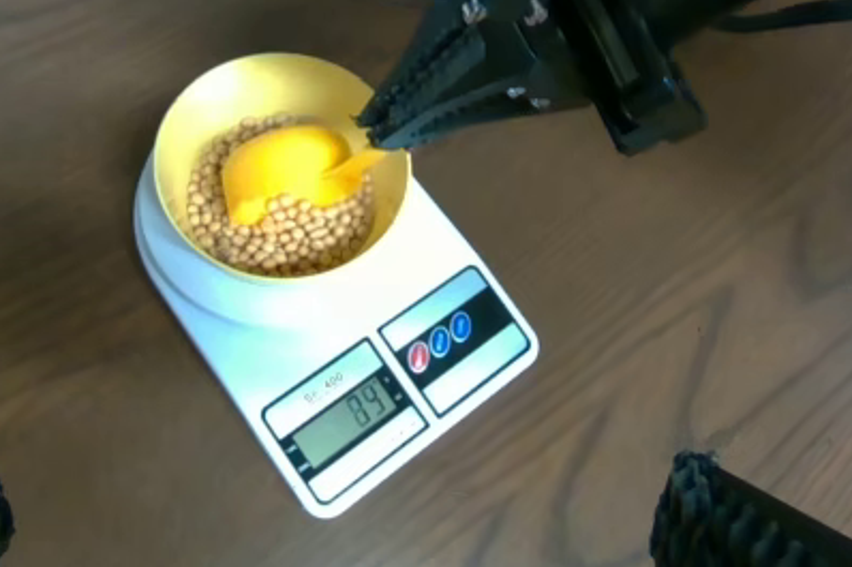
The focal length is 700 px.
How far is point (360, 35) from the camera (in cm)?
46.1
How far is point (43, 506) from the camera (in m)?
0.332
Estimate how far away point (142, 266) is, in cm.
38.3
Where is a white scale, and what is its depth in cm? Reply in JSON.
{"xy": [358, 358], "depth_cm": 35.5}
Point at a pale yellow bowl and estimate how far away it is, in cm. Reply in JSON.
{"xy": [272, 84], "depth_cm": 34.8}
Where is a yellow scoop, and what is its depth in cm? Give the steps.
Pixel: (296, 161)
Edge pixels: (292, 128), (311, 202)
Apparent span = √((311 - 292)² + (202 - 128)²) = 76 px
True span ≈ 3.3 cm
Depth = focal length × true span / apparent span = 700 × 3.3 / 76 = 30.4 cm
